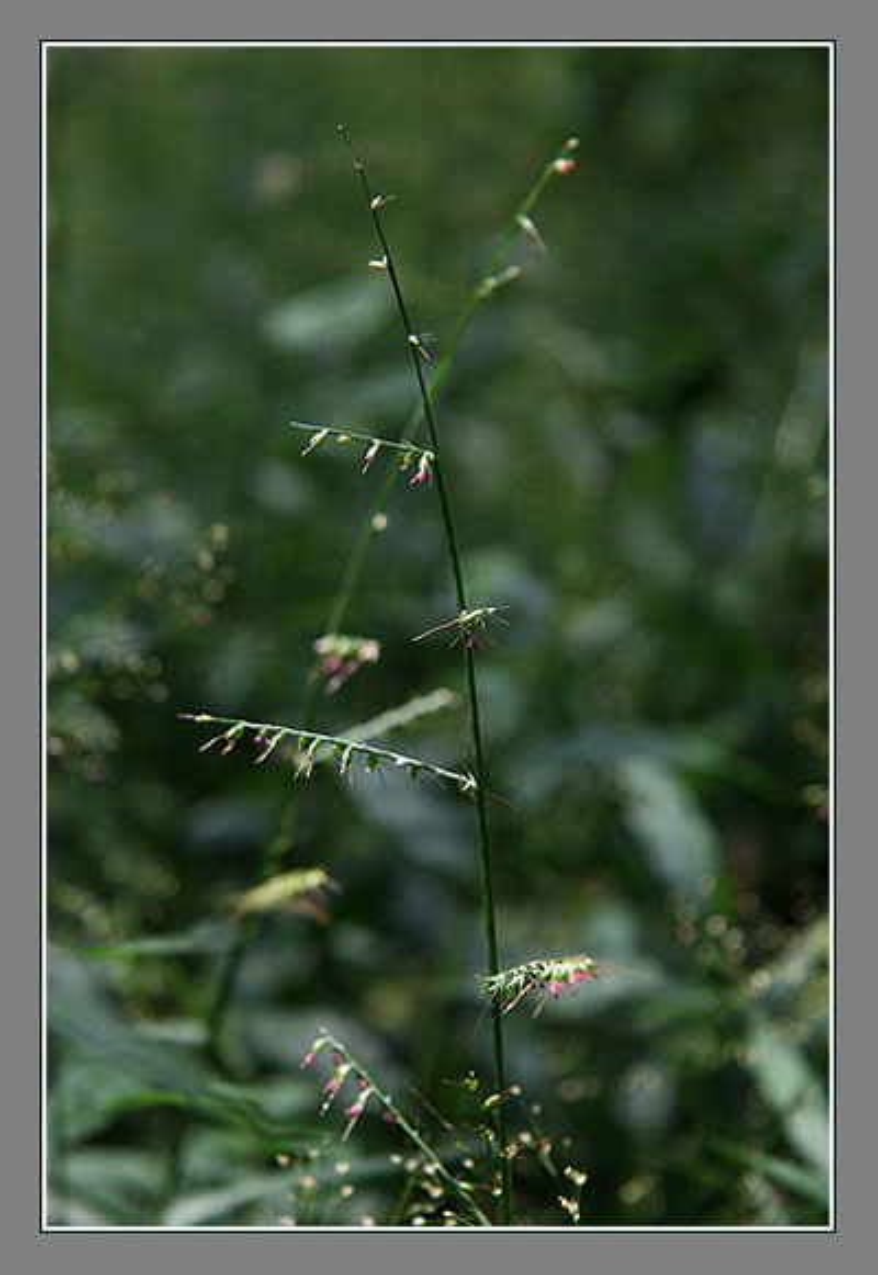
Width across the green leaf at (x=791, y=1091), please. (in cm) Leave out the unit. 1.5
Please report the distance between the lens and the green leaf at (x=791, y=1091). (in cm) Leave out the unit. 58.9
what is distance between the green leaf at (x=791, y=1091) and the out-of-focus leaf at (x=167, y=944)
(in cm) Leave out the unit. 18.7
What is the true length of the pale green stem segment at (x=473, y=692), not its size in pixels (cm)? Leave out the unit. 21.3
